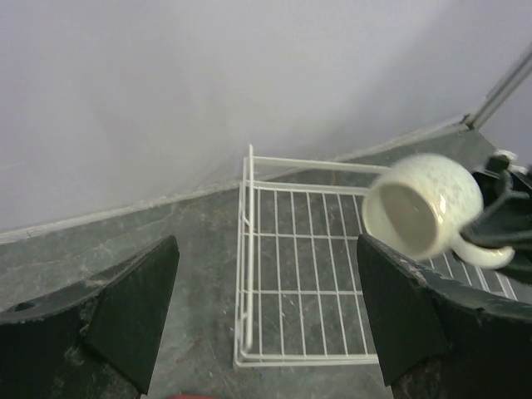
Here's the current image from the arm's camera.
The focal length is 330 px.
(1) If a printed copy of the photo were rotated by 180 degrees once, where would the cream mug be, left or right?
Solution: left
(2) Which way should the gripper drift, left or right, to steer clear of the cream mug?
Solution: left
